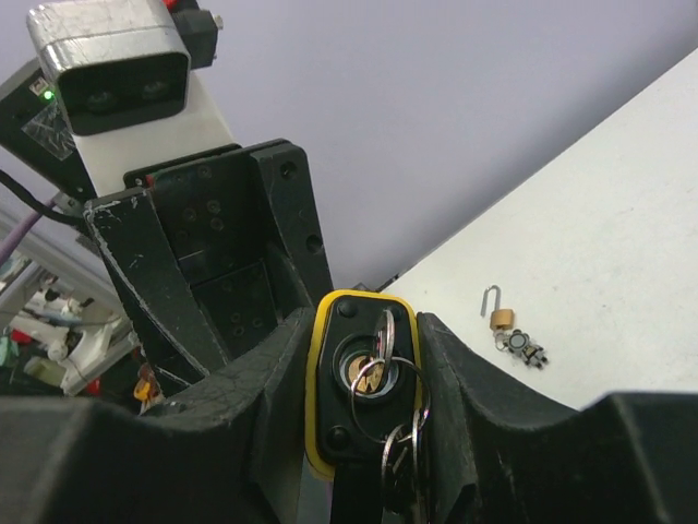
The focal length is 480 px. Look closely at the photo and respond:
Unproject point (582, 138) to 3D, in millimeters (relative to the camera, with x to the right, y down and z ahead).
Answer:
(395, -209, 776)

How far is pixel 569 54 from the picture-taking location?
2.430ft

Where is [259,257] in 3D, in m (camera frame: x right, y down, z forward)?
(-0.040, -0.002, 0.212)

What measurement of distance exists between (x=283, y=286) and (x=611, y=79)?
2.674 ft

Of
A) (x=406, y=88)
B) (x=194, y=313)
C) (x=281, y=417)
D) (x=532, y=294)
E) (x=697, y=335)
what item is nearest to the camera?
(x=281, y=417)

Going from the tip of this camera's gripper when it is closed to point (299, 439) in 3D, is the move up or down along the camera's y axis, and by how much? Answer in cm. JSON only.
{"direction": "down", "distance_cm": 2.4}

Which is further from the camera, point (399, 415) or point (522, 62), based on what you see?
point (522, 62)

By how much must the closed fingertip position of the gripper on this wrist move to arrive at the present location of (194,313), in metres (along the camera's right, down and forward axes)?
(-0.061, 0.001, 0.026)

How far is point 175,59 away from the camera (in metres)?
0.160

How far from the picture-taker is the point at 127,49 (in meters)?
0.150

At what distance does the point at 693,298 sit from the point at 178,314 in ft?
1.825

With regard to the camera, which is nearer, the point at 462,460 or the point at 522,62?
the point at 462,460

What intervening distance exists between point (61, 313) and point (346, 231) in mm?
893

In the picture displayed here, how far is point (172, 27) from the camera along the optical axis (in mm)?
158

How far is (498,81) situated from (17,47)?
2.131ft

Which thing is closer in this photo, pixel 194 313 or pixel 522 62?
pixel 194 313

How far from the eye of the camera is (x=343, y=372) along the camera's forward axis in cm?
11.8

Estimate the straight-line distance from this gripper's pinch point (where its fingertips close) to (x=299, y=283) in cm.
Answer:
5.1

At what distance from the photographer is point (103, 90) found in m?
0.158

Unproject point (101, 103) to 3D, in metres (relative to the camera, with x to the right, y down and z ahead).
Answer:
(-0.084, -0.054, 0.165)

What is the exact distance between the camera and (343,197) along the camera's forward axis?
785mm

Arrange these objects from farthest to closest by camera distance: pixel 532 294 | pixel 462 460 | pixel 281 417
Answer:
1. pixel 532 294
2. pixel 281 417
3. pixel 462 460

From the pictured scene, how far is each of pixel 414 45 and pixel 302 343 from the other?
66.2 centimetres

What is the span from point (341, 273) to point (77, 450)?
0.832 metres

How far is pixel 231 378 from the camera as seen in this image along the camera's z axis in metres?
0.091

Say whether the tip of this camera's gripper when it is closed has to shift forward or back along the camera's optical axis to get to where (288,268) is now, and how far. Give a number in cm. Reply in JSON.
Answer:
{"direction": "forward", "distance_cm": 4.5}

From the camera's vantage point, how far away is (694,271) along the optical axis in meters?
0.522
